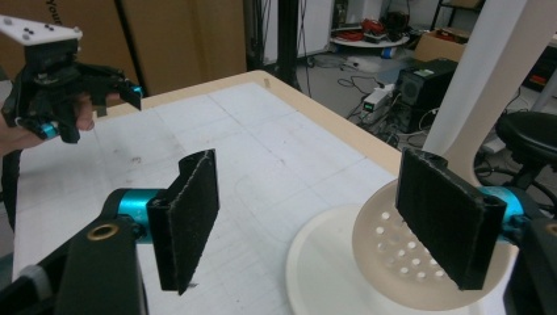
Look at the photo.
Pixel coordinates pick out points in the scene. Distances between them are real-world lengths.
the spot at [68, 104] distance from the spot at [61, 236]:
17.3 centimeters.
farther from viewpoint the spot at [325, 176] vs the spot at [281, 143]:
The spot at [281, 143].
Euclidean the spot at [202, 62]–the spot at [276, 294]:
190.5 centimeters.
